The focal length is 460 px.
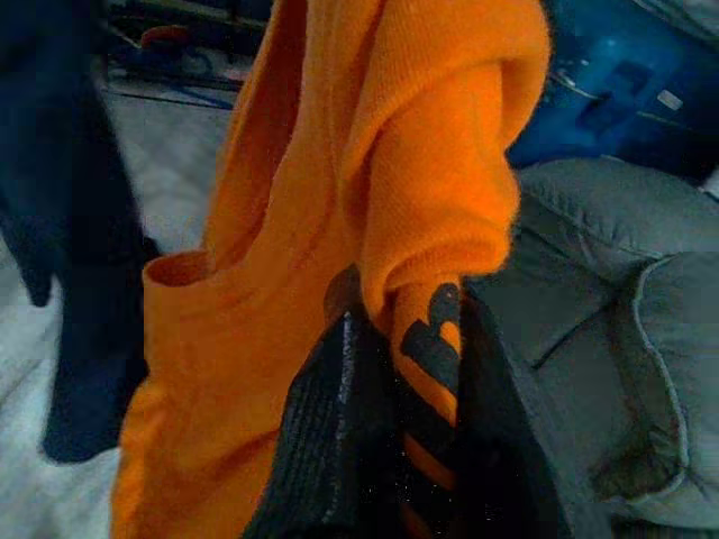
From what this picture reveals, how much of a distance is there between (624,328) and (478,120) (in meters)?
0.496

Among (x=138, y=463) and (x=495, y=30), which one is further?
(x=138, y=463)

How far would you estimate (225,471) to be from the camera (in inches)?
5.53

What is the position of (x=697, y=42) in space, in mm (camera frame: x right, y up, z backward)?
(443, 288, -593)

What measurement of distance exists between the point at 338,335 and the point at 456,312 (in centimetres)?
1.7

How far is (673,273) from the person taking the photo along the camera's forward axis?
446mm

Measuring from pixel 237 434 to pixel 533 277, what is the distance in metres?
0.535

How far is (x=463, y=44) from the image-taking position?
0.065m

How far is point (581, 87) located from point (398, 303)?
0.614m

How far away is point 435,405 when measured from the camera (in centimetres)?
6.1

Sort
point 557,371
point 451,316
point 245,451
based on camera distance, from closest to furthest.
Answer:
point 451,316 < point 245,451 < point 557,371

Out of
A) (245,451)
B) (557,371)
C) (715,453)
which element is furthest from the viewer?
(557,371)

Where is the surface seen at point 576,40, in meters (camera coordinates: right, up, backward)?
(0.272, 0.276, -0.563)

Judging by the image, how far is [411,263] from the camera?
6.5 centimetres

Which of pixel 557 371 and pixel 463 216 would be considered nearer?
pixel 463 216

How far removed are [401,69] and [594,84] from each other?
60.3 cm

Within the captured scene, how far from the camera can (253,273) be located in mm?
131

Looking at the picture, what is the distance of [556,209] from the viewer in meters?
0.558

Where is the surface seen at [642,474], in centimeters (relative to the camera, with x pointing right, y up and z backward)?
(27.8, -20.8, -44.3)

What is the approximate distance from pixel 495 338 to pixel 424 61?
0.040 metres

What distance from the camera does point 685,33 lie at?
0.595 m

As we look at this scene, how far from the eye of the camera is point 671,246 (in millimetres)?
464

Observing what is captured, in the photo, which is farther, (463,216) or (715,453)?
(715,453)
